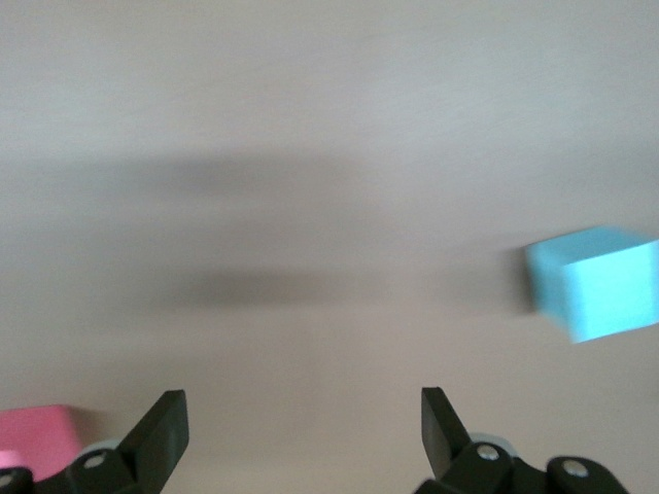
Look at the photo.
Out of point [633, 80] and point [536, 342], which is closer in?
point [633, 80]

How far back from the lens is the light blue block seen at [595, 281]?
around 269 mm

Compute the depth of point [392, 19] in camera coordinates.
around 282 mm

